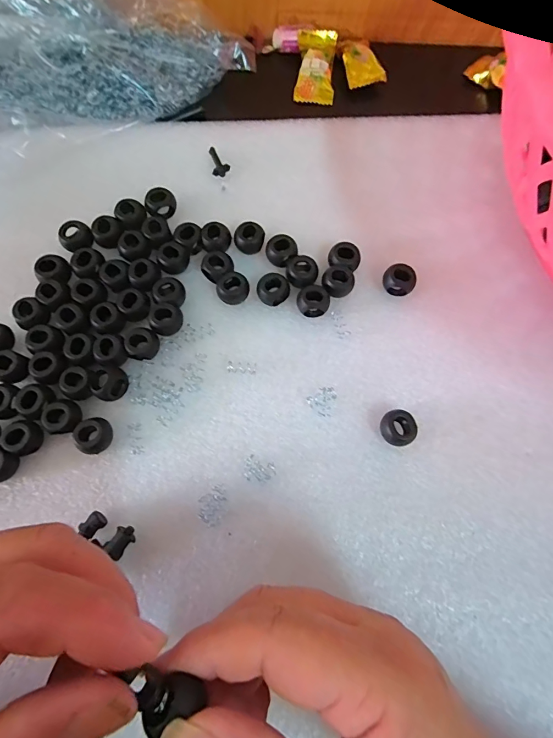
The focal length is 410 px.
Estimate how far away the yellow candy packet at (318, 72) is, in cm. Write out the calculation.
Opposite edges: (318, 29), (312, 104)
Physical size ≈ 5.3 cm
Apparent size = √((318 - 312)² + (104 - 29)²) = 75 px
Distance from the camera = focal length · physical size / apparent size = 410 · 5.3 / 75 = 29.0 cm
